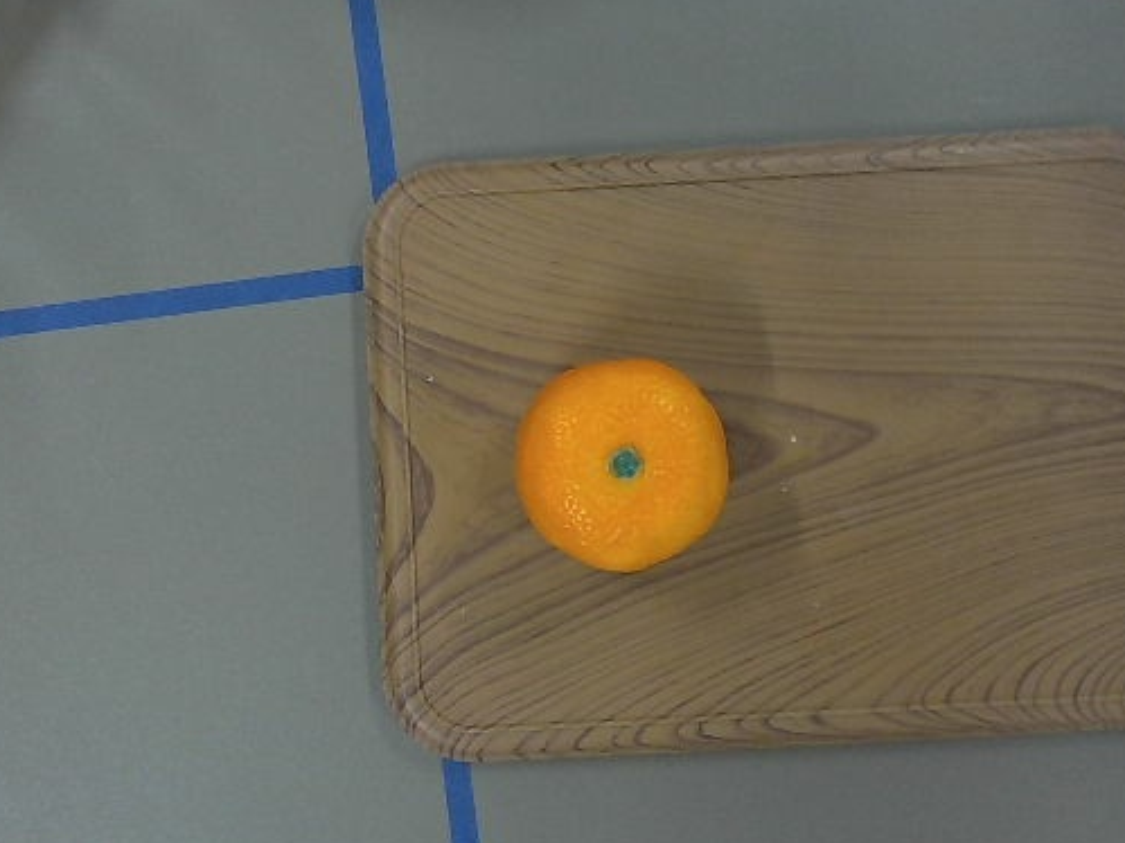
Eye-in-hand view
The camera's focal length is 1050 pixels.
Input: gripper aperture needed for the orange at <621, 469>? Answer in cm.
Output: ~6.6 centimetres.
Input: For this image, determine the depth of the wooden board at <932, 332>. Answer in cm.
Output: ~38.4 centimetres.
